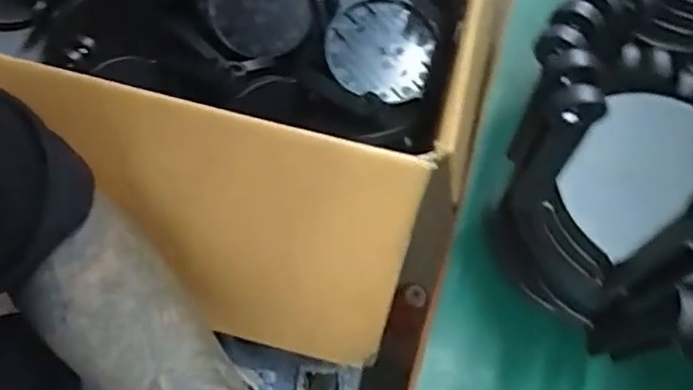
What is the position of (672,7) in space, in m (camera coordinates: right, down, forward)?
(0.180, -0.104, 0.342)

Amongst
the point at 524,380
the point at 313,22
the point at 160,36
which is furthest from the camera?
the point at 313,22

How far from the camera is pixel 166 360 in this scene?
34.6 cm

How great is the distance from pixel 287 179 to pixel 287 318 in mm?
116

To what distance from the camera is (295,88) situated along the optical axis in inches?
21.65

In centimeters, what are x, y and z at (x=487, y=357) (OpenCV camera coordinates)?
(8.5, 9.8, 39.5)

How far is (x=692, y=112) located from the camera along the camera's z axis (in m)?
0.325

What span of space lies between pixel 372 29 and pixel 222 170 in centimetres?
22.5

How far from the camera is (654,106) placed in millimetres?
328

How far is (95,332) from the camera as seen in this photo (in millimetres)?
350

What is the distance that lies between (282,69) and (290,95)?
0.044 m

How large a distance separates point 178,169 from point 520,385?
248 mm

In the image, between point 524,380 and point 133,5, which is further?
point 133,5

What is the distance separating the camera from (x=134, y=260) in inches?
14.39

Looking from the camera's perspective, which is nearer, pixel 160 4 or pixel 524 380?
pixel 524 380

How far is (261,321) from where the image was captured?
18.41 inches

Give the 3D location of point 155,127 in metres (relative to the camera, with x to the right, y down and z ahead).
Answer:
(-0.121, -0.043, 0.390)

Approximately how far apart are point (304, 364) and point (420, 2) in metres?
0.340

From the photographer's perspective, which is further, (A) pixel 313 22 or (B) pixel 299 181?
(A) pixel 313 22

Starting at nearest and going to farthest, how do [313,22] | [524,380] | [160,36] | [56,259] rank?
1. [56,259]
2. [524,380]
3. [160,36]
4. [313,22]

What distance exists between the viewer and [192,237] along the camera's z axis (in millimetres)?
427

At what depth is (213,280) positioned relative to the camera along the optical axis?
0.448 meters
